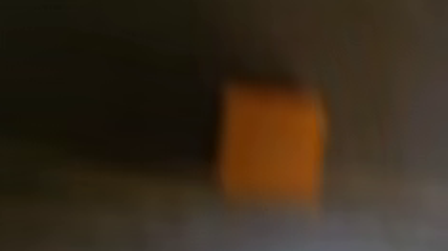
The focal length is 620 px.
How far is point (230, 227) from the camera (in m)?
0.191
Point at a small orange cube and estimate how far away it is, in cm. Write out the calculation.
Pixel: (270, 146)
Edge pixels: (268, 197), (276, 88)
Apparent size = sqrt((276 - 268)^2 + (197 - 88)^2) = 109 px
Real size: about 2.9 cm
Depth = focal length * real size / apparent size = 620 * 2.9 / 109 = 16.5 cm
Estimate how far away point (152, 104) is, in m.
0.187
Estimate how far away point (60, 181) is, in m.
0.184
